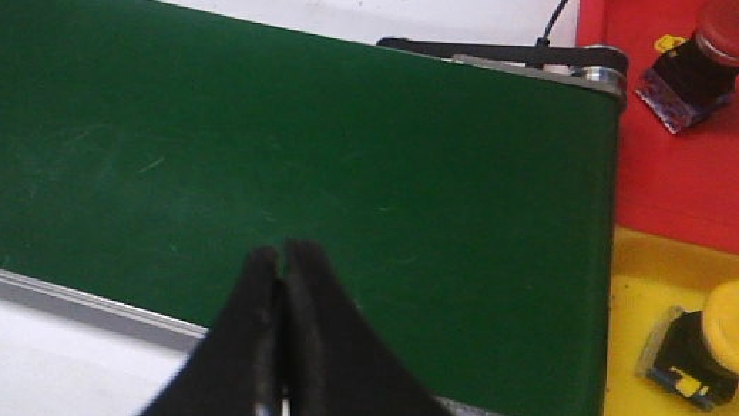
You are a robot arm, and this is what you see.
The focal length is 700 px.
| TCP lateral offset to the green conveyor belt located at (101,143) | 0.084m left |
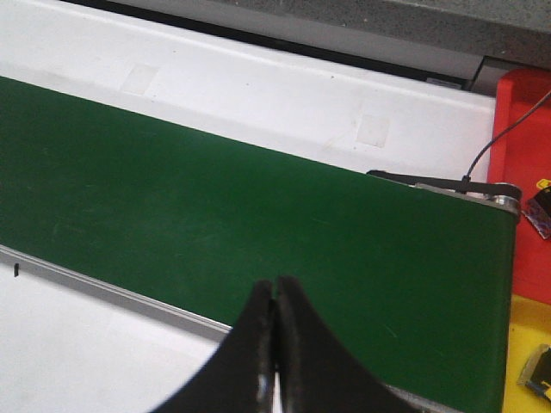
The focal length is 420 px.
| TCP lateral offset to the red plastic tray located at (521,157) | 0.240m right |
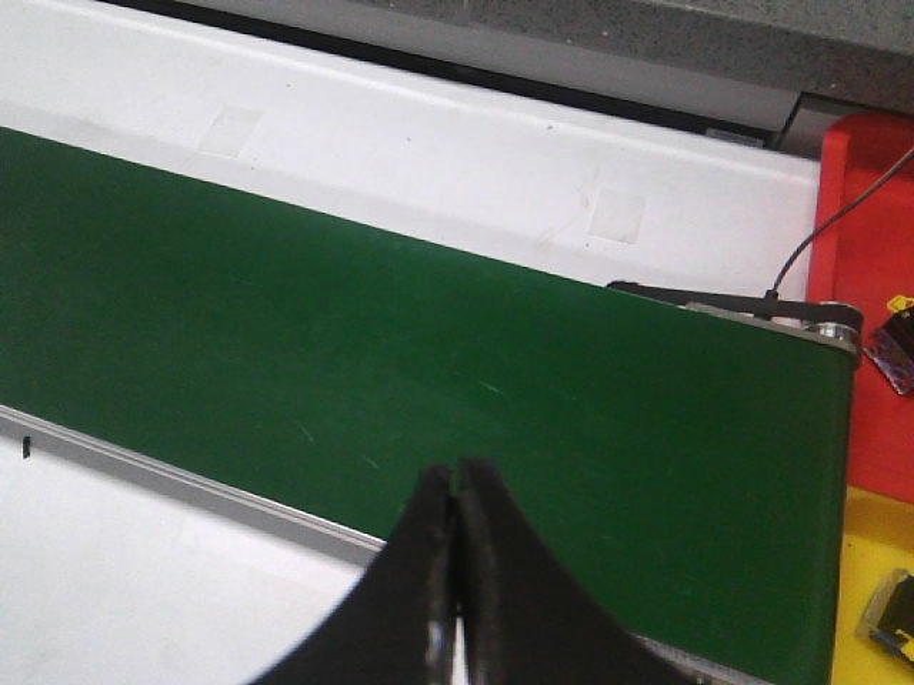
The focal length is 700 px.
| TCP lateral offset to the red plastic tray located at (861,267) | 0.239m right |
